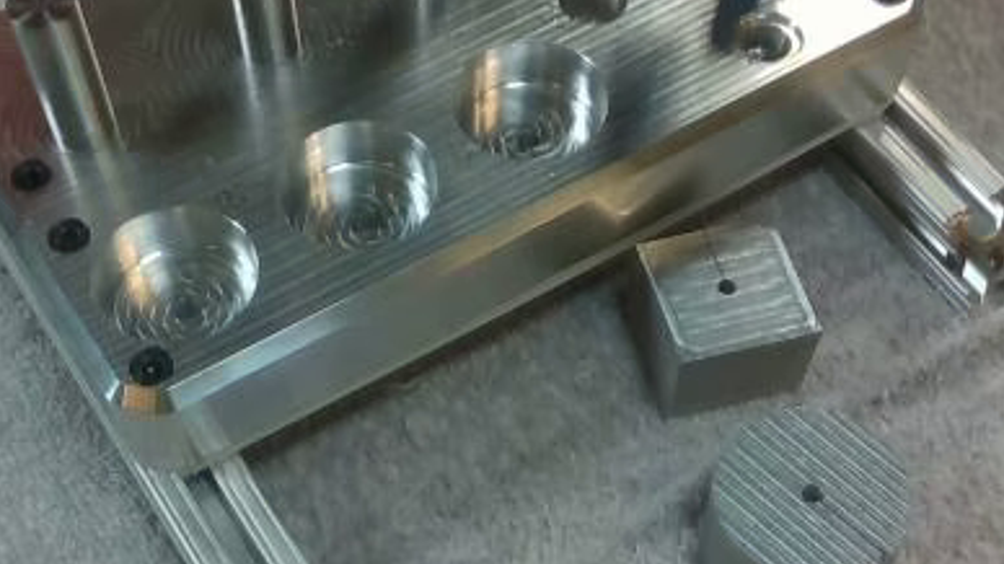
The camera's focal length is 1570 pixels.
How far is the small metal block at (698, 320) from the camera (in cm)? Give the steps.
Actual size: about 4.5 cm
Edges: (638, 334), (805, 297)
Apparent size = sqrt((805 - 638)^2 + (334 - 297)^2) = 171 px
Depth = focal length * actual size / apparent size = 1570 * 4.5 / 171 = 41.3 cm
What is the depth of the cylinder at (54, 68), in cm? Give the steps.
Actual size: about 1.7 cm
Edges: (28, 77), (94, 55)
Apparent size = sqrt((94 - 28)^2 + (77 - 55)^2) = 70 px
Depth = focal length * actual size / apparent size = 1570 * 1.7 / 70 = 38.1 cm
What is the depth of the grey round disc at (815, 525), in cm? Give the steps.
Actual size: about 4.7 cm
Edges: (712, 474), (891, 563)
Apparent size = sqrt((891 - 712)^2 + (563 - 474)^2) = 200 px
Depth = focal length * actual size / apparent size = 1570 * 4.7 / 200 = 36.9 cm
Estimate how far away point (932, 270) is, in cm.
44.9
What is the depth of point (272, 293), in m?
0.383
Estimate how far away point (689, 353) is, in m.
0.406
